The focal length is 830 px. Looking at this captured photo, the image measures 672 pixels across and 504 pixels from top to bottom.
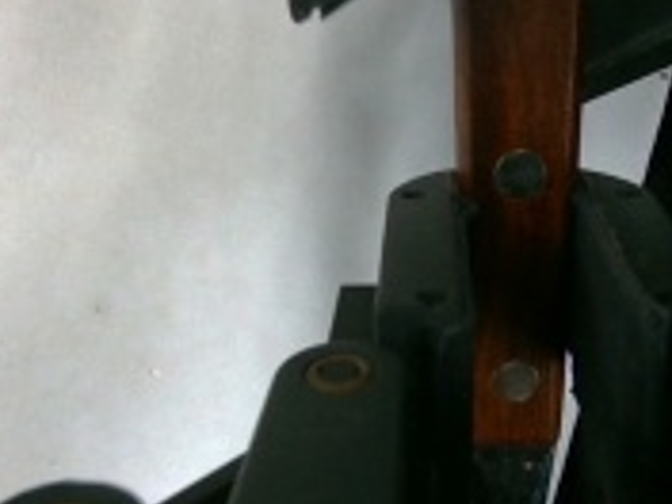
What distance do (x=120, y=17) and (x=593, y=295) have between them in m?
0.088

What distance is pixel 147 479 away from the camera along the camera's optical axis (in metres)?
0.146

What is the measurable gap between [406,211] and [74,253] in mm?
71

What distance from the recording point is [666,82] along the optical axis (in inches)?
5.76

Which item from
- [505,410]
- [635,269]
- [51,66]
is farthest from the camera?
[51,66]

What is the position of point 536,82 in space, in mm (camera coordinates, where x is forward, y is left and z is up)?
(79, -20, 17)

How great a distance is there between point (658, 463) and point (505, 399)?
0.028 meters

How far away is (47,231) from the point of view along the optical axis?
13.6cm

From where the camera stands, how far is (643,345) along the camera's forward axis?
0.066 metres

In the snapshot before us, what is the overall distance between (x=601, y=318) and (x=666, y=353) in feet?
0.044

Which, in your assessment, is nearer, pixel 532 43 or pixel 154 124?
pixel 532 43

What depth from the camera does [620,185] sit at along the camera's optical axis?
0.088 m

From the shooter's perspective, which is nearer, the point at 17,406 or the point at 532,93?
the point at 532,93

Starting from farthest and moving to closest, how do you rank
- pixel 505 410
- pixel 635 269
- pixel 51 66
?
pixel 51 66
pixel 505 410
pixel 635 269

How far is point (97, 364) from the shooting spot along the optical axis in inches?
5.57

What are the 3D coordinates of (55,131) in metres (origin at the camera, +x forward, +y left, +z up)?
(0.133, 0.043, 0.019)

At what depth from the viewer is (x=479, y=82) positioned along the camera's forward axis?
80 mm

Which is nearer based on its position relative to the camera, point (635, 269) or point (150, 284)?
point (635, 269)

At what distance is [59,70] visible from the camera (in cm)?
13.2

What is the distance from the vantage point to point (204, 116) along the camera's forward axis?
0.136 metres

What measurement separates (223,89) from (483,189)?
6.4 centimetres

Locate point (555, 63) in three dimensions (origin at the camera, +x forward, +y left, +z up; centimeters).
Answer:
(7.8, -2.2, 1.9)
